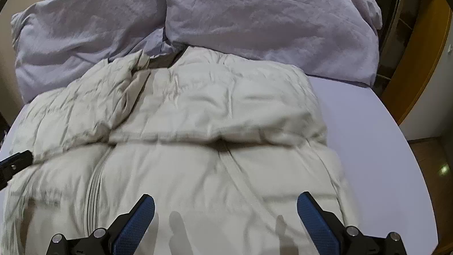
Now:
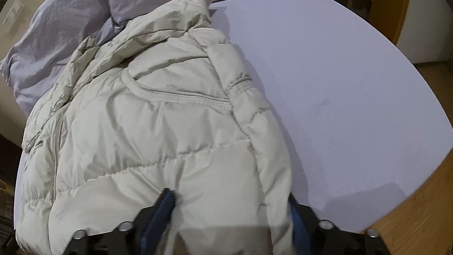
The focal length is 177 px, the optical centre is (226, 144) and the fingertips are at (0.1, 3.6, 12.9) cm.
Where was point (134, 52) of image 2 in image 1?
[244, 141]
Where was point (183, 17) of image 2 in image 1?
[312, 123]
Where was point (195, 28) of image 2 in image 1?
[318, 143]
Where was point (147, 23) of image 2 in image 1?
[279, 116]
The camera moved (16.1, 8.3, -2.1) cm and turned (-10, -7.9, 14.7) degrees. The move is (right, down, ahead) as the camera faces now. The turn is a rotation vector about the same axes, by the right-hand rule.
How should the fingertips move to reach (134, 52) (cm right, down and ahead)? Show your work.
Same point in image 1: (244, 141)
Lens distortion: too large to triangulate
Depth by eye: about 19.0 cm
Right of the camera: about -12.2 cm
Down from the camera: about -12.3 cm
Offset = (right, down, depth) - fingertips = (-12.2, -12.3, 19.0) - (0.1, 3.6, 12.9) = (-12.3, -15.9, 6.1) cm
Would the fingertips close on that exact spot? no
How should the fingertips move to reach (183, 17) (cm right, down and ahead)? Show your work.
Same point in image 1: (312, 123)
Lens distortion: too large to triangulate
Depth by eye: about 17.7 cm
Right of the camera: about -5.4 cm
Down from the camera: about -16.2 cm
Offset = (right, down, depth) - fingertips = (-5.4, -16.2, 17.7) - (0.1, 3.6, 12.9) = (-5.5, -19.8, 4.8) cm
Would the fingertips close on that exact spot? no
